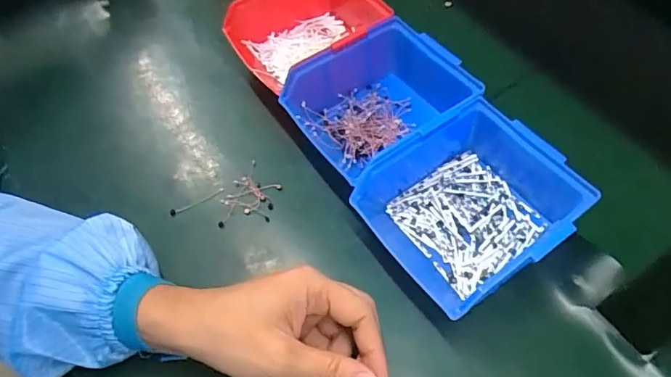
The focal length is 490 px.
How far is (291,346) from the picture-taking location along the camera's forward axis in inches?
11.46

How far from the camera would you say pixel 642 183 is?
18.44 inches

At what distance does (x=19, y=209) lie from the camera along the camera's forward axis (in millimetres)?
374

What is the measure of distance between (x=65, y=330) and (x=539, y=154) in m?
0.35

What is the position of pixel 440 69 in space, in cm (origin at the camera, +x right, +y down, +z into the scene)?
(9.2, -10.5, 42.9)

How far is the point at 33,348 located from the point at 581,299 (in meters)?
0.38

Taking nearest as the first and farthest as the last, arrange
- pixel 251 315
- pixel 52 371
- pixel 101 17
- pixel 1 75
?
pixel 251 315, pixel 52 371, pixel 1 75, pixel 101 17

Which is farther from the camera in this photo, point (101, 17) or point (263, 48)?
point (101, 17)

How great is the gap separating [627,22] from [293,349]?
0.73 meters

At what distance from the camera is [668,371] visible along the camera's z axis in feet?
1.09

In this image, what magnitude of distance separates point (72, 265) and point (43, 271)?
17 mm

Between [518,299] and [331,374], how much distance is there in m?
0.16

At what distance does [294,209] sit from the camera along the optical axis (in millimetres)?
427

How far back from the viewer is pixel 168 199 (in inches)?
17.07

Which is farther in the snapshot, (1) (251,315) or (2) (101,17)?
(2) (101,17)

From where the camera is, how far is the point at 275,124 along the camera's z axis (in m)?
0.48

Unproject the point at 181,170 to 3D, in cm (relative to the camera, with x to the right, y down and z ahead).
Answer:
(-14.4, -1.7, 45.5)

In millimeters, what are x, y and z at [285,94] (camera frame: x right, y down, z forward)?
(-44, -83, 431)

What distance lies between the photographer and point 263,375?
0.29 m

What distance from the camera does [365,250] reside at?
1.306 ft

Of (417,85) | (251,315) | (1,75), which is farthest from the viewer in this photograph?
(1,75)

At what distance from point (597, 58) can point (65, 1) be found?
772 millimetres
